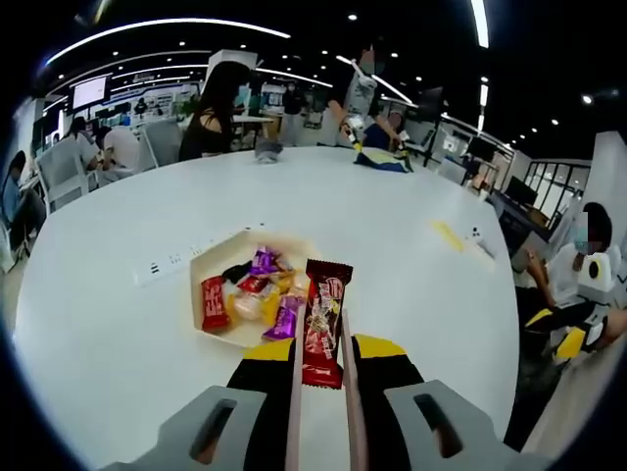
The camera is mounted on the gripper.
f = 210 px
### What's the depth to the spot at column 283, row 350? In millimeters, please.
The camera is 91 millimeters from the spot at column 283, row 350.

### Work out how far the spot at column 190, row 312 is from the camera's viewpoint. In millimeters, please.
It's about 226 millimeters away.

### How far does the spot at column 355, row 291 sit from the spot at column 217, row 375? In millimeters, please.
They're about 231 millimeters apart.

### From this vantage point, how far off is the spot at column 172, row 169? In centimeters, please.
About 60 centimeters from the camera.

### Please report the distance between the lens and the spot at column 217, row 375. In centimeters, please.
17 centimeters from the camera.

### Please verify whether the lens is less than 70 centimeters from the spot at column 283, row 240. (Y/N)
Y

